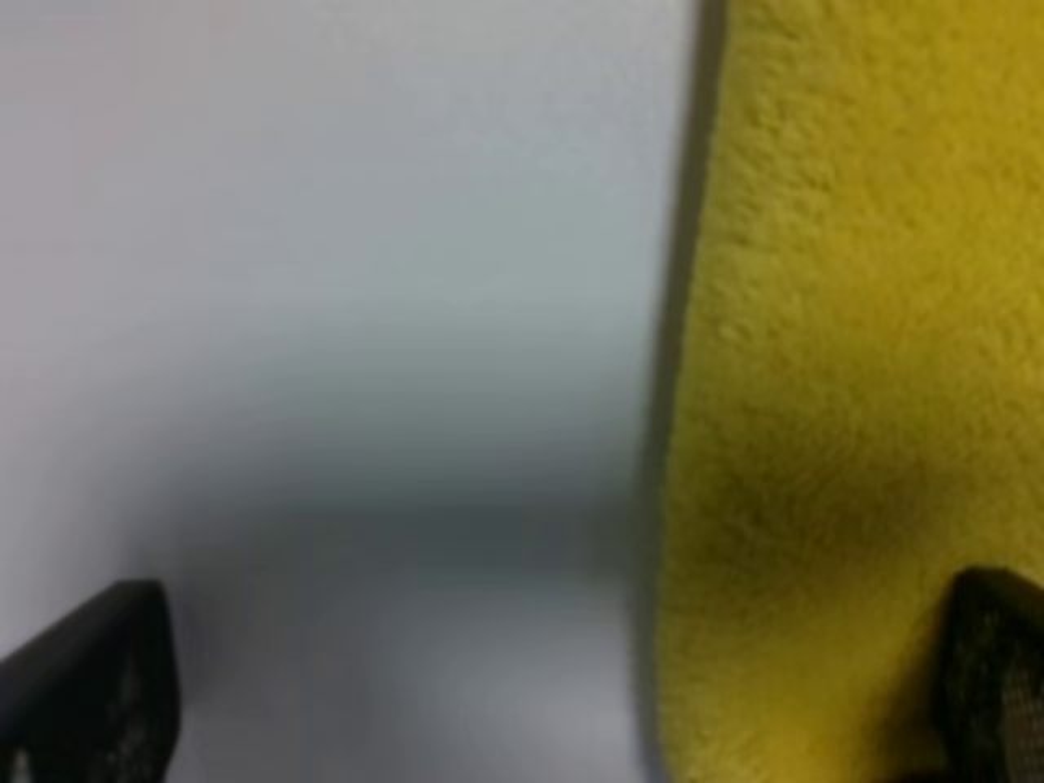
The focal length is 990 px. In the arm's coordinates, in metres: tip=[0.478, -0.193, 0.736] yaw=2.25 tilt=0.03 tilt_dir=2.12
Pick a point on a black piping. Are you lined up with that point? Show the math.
Black piping: pixel (672, 376)
Where the gripper would land: (544, 628)
Error right in the picture ~ 0.014 m
Error up in the picture ~ 0.032 m
Picture right, in the arm's axes = (cos(yaw), sin(yaw)) = (cos(2.25), sin(2.25)) = (-0.628, 0.778)
Picture up, in the arm's axes = (-sin(yaw), cos(yaw)) = (-0.778, -0.628)
Move = error right * picture right + error up * picture up = 0.014 * (-0.628, 0.778) + 0.032 * (-0.778, -0.628) = (-0.034, -0.009) m
New position = tip + move = (0.478, -0.193) + (-0.034, -0.009) = (0.444, -0.202) m
Distance to move = sqrt((-0.034)**2 + (-0.009)**2) = 0.035 m
Lined up (within 0.02 m)? 0.035 >= 0.02, so no
